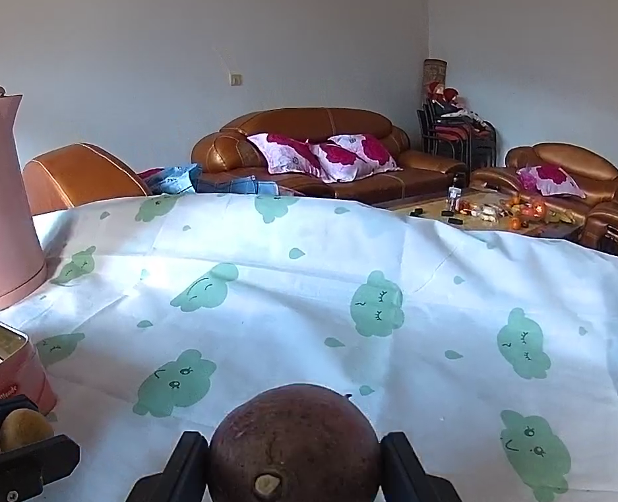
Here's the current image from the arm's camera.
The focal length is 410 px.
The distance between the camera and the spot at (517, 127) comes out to 3.68 m.
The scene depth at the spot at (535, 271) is 0.30 m.
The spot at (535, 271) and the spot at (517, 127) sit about 4.13 m from each other.
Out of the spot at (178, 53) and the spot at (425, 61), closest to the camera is the spot at (178, 53).
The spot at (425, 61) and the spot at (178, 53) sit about 2.95 m from each other.
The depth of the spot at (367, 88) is 3.69 m.
